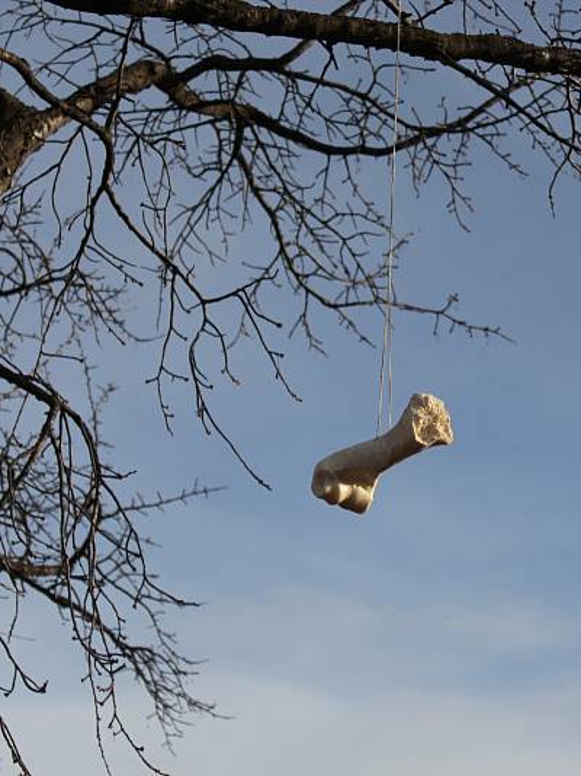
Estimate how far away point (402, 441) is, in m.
3.541
